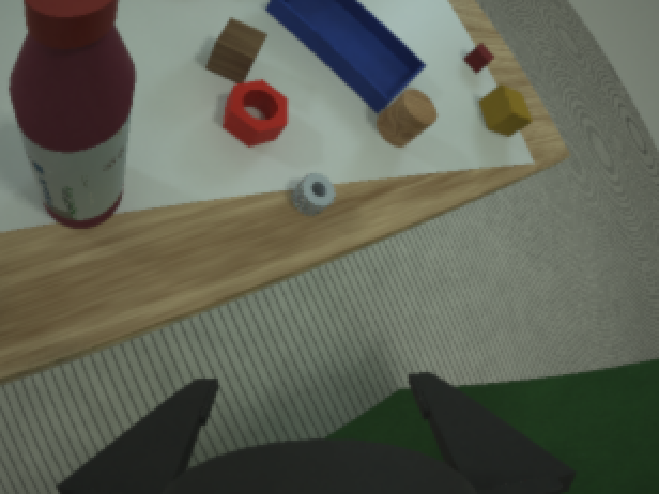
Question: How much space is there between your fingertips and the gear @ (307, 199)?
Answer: 13.8 centimeters

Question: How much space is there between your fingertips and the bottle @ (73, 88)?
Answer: 13.0 centimeters

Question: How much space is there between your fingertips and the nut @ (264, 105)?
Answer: 19.9 centimeters

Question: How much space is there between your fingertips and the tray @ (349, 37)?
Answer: 31.7 centimeters

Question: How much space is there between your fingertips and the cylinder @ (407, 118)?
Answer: 22.5 centimeters

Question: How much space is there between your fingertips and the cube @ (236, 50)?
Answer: 21.5 centimeters

